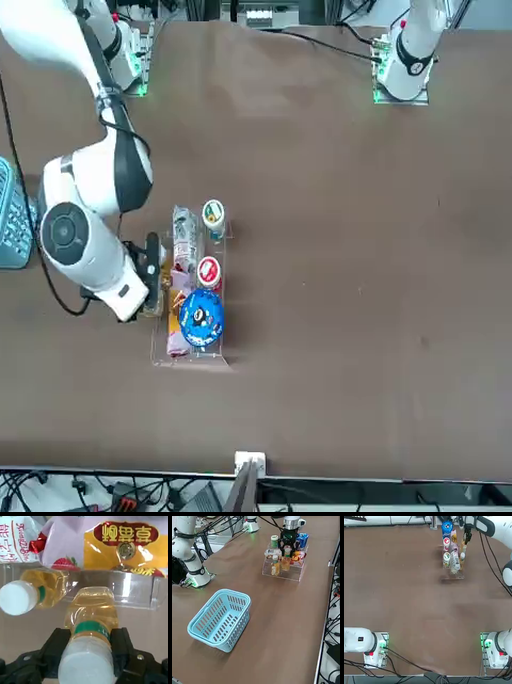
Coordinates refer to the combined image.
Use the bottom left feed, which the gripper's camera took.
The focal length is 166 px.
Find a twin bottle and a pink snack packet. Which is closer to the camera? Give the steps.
Twin bottle: at (32, 594), depth ~ 19.8 cm
Pink snack packet: at (126, 547), depth ~ 15.9 cm
Compare the depths: 15.9 < 19.8
Answer: pink snack packet
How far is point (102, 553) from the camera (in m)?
0.160
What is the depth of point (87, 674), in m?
0.099
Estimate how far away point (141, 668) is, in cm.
9.1
